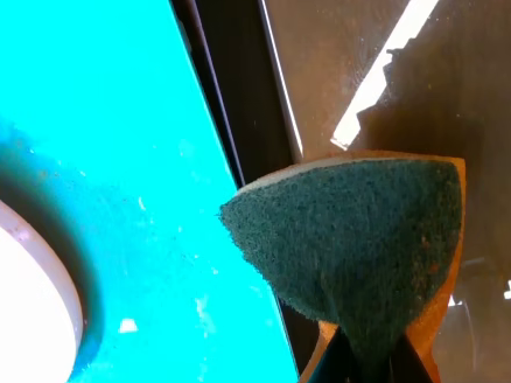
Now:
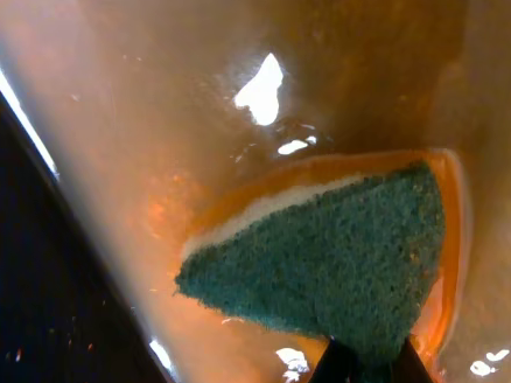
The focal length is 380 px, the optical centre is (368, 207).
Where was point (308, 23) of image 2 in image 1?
out of view
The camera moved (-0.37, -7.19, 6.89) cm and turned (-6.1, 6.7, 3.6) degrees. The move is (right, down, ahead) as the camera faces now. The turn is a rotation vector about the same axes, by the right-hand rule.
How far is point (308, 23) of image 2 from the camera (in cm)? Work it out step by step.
In image 1: out of view, so can't triangulate
Depth ≈ 6.4 cm
